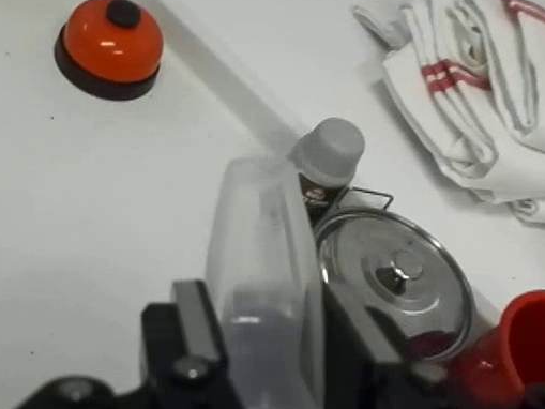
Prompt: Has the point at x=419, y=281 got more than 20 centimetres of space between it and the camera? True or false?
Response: true

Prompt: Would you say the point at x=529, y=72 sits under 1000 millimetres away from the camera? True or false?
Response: true

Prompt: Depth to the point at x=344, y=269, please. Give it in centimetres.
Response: 43.7 centimetres

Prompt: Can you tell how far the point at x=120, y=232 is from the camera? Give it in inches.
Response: 17.1 inches

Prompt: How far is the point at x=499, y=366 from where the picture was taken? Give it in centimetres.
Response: 38.5 centimetres

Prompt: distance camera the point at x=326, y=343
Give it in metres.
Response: 0.155 metres

